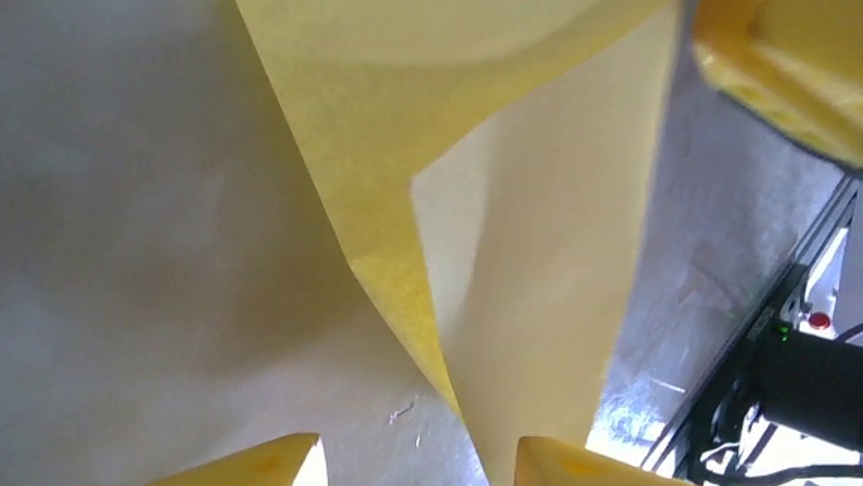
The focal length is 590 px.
Q1. How far apart are the jaw tips and the paper at (406, 9)?
[a] 8 cm
[b] 5 cm
A1. a

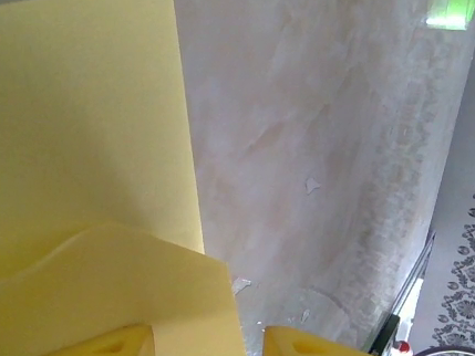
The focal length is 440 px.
Q2. How far apart are the jaw tips and the long yellow paper at (114, 278)? Roughly is fine.
A2. 3 cm

